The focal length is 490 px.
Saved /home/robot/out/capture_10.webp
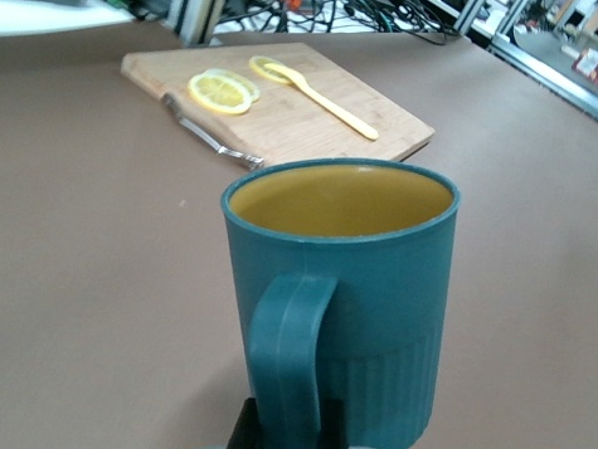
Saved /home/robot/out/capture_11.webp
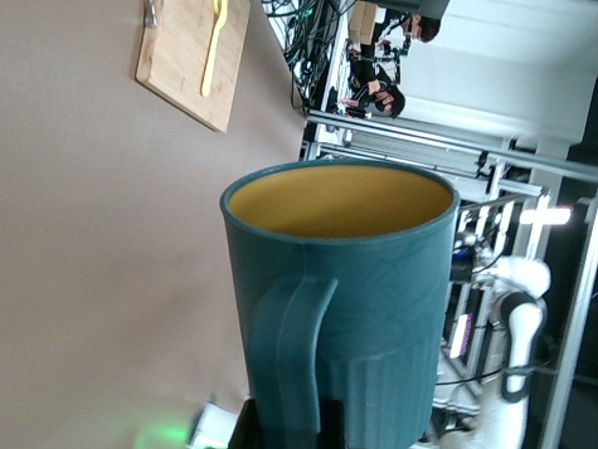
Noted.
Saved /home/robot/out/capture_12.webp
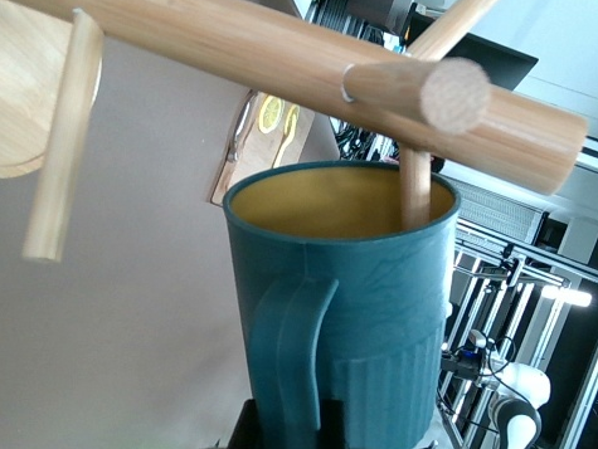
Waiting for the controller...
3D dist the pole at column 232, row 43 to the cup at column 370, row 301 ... 0.087 metres
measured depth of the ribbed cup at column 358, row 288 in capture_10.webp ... 0.134 metres
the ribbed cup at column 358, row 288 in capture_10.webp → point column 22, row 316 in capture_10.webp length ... 0.189 metres
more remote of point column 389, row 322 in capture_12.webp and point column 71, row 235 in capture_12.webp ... Point column 71, row 235 in capture_12.webp
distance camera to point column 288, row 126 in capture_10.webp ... 0.485 metres
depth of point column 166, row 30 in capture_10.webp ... 0.568 metres
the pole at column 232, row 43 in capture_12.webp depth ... 0.148 metres
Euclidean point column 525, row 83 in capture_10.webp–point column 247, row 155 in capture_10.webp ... 1.210 metres
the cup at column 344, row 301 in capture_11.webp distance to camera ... 0.142 metres
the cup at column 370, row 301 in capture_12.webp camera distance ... 0.137 metres
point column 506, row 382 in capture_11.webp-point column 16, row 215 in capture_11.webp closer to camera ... Point column 16, row 215 in capture_11.webp
